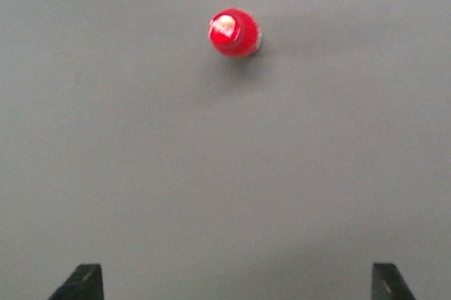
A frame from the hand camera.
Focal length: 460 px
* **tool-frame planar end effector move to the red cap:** 2.0 centimeters left, then 9.5 centimeters up
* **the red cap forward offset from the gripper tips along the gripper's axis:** 30.4 centimeters
